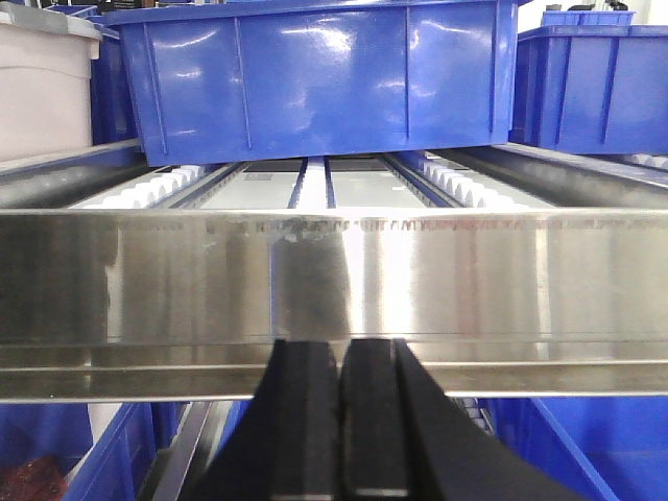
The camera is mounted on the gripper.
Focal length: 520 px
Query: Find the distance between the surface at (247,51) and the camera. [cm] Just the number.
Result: 58.3
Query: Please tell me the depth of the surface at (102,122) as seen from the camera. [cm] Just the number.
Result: 68.1
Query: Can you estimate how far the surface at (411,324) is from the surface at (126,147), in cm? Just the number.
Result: 46.2
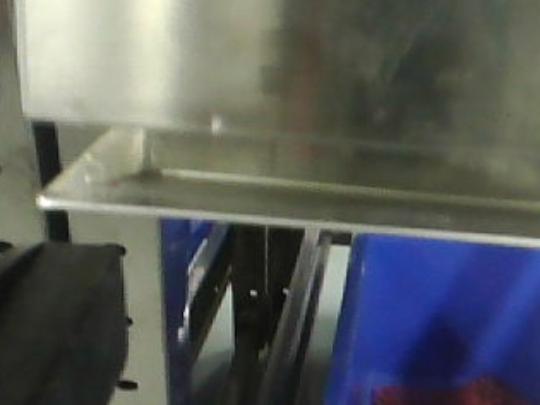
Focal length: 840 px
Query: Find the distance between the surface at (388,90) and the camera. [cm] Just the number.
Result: 24.2
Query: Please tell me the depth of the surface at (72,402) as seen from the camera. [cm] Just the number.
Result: 9.9
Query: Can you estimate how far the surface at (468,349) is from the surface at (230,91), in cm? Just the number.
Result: 67.8
